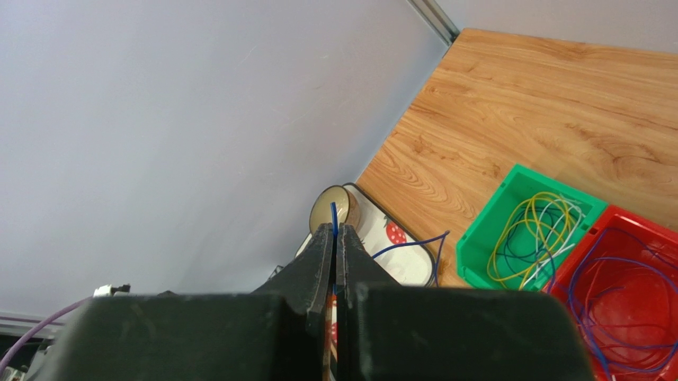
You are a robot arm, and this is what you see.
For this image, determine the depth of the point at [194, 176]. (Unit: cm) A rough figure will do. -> approximately 73 centimetres
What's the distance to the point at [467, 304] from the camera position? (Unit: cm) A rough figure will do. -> approximately 3 centimetres
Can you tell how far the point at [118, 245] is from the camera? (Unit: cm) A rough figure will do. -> approximately 73 centimetres
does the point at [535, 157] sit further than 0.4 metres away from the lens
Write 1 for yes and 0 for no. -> 1
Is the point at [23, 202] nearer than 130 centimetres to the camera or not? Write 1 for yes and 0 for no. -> 1
